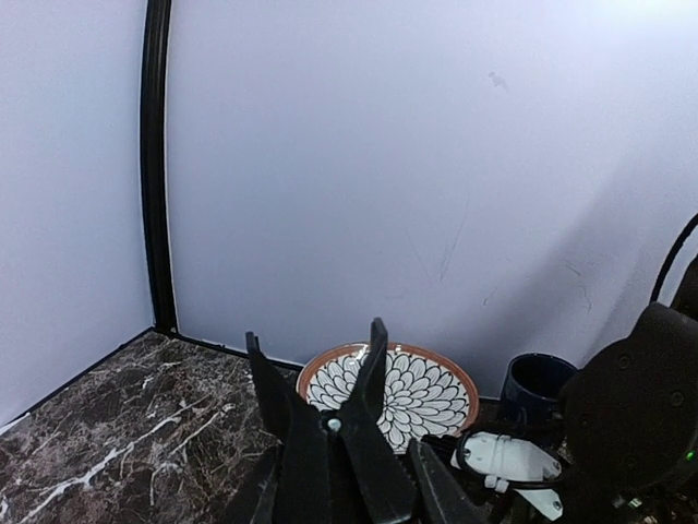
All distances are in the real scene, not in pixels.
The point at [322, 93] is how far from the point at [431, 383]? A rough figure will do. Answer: 0.40 m
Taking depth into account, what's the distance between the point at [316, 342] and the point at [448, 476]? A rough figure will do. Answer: 0.50 m
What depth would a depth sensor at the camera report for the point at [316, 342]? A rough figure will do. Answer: 0.56 m
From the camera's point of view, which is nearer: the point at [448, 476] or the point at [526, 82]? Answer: The point at [448, 476]
